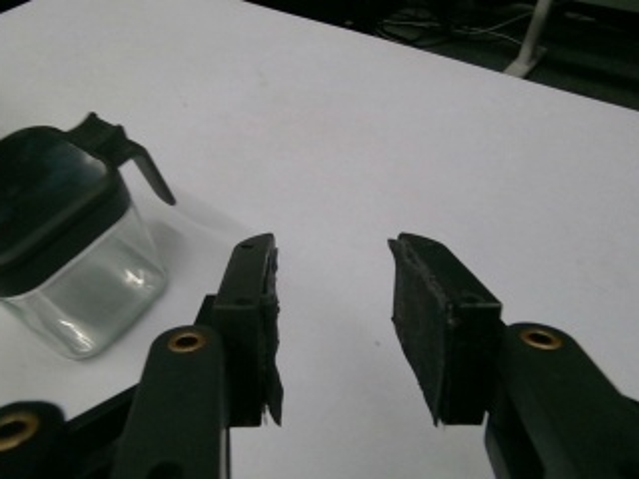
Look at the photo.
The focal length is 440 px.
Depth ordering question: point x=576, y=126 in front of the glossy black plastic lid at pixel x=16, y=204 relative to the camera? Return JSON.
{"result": false}
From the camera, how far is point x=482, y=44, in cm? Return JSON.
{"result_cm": 173}
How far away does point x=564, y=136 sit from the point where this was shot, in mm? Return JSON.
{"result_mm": 344}
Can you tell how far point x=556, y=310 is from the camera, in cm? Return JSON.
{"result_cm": 25}
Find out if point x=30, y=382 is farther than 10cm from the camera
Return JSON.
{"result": true}
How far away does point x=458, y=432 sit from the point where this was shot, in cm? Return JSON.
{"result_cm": 21}
